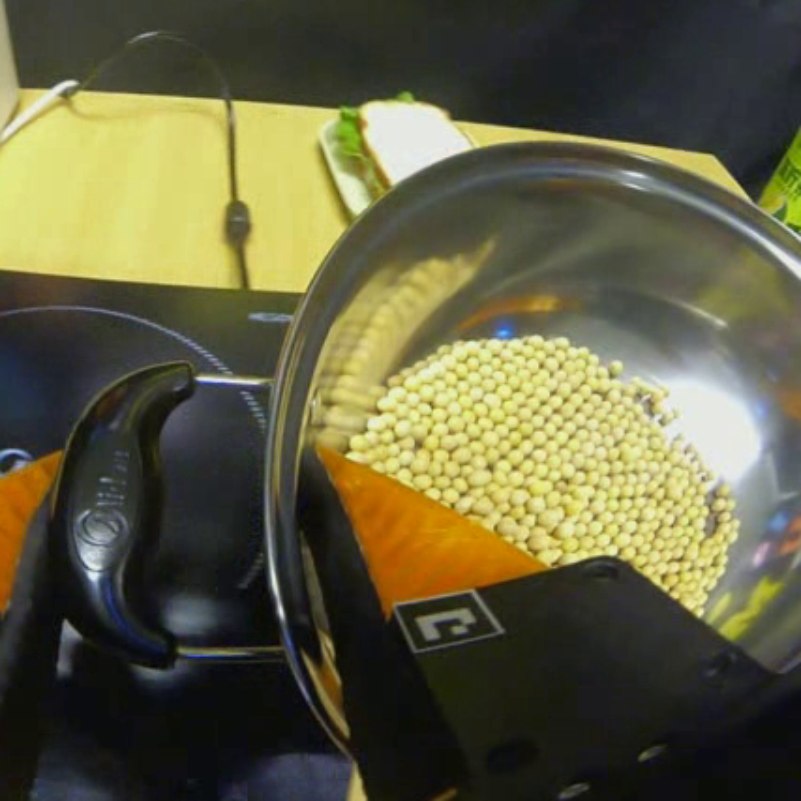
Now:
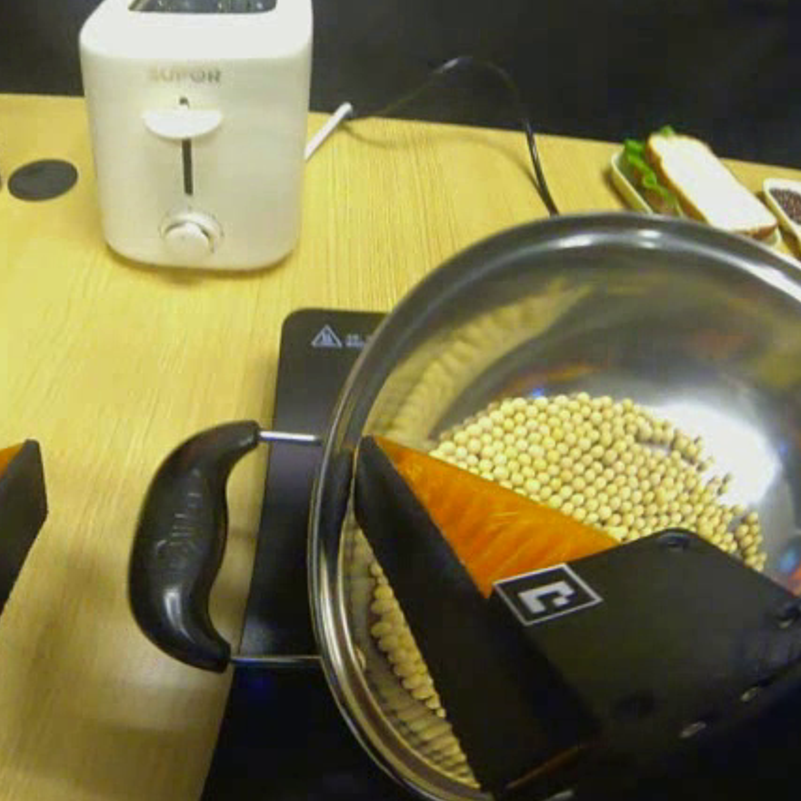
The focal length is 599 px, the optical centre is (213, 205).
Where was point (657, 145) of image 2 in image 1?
[370, 110]
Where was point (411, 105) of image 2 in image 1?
[160, 79]
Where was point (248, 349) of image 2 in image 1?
out of view
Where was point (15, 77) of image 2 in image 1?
out of view
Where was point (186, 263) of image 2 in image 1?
out of view
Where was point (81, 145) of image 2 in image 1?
out of view
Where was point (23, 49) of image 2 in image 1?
out of view
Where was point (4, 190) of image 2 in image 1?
out of view
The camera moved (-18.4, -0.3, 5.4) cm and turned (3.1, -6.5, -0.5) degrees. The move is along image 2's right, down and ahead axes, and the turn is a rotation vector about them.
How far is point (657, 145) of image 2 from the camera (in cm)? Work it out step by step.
Same point in image 1: (370, 110)
Lens distortion: too large to triangulate
Estimated depth ≈ 40.7 cm
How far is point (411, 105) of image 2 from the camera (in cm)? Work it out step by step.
Same point in image 1: (160, 79)
Lens distortion: too large to triangulate
Estimated depth ≈ 57.4 cm
